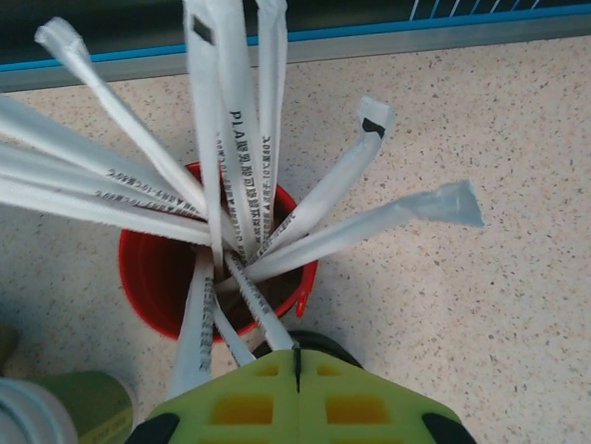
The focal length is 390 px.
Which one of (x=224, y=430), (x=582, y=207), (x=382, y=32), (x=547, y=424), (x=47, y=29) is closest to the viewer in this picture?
(x=224, y=430)

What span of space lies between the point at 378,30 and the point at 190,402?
373mm

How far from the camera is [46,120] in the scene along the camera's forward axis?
14.9cm

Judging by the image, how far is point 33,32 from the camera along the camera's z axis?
33.6cm

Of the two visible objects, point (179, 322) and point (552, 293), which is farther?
point (552, 293)

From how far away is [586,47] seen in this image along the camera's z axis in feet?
1.103

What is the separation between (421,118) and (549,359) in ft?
0.687

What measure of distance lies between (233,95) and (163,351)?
0.711 feet

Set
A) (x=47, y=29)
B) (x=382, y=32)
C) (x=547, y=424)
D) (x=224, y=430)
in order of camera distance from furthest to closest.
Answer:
(x=382, y=32), (x=547, y=424), (x=47, y=29), (x=224, y=430)

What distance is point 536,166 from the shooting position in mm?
316

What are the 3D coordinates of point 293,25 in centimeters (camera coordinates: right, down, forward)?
(-0.2, -17.8, 35.6)

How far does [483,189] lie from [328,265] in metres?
0.139

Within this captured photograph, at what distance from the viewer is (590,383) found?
28.1 centimetres

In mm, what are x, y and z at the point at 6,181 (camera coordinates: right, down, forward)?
(-109, -15, 146)

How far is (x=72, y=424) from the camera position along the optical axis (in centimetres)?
20.0

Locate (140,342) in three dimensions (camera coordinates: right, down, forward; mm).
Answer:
(-120, 93, 300)

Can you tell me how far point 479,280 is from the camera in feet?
0.981

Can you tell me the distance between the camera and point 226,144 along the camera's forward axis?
185 mm

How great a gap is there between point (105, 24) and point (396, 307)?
0.339m

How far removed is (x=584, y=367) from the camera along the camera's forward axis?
0.929ft

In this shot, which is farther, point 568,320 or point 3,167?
point 568,320

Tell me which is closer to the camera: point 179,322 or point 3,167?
point 3,167

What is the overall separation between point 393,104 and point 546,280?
7.25 inches
